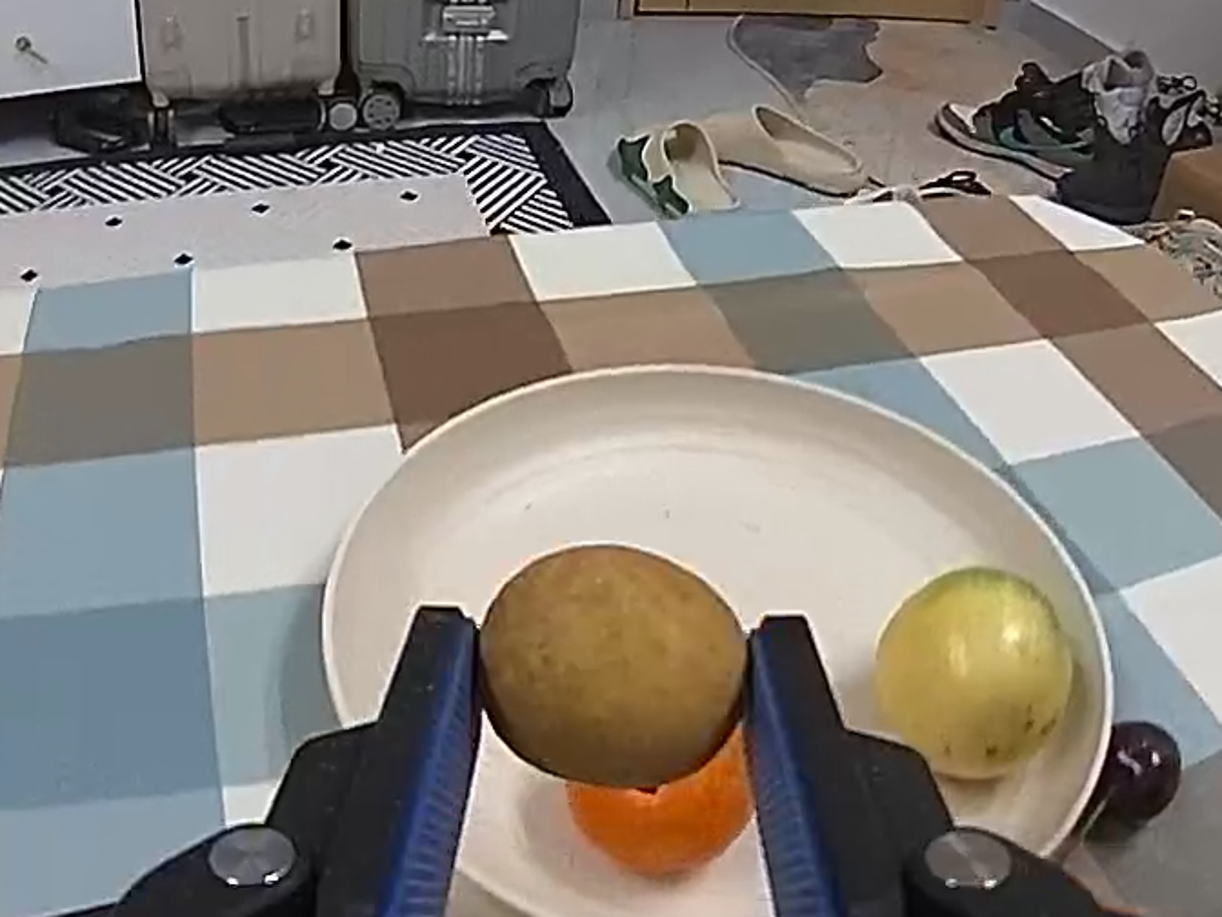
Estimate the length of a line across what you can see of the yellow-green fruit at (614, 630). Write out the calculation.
Real size ~ 2.6 cm
Endpoints: (599, 785), (623, 547)
Size in the image = sqrt((623 - 599)**2 + (785 - 547)**2) = 239 px
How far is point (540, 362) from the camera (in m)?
0.395
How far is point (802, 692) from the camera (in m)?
0.106
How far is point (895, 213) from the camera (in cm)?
51.6
